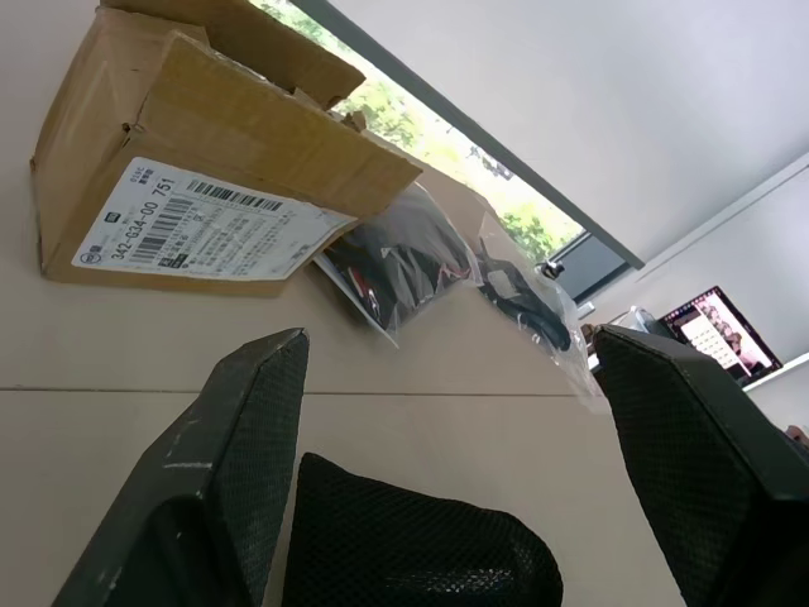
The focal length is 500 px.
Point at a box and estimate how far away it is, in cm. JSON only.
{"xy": [191, 190], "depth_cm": 21.3}
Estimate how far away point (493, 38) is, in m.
0.77
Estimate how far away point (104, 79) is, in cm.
18.8
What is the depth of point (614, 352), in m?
0.09
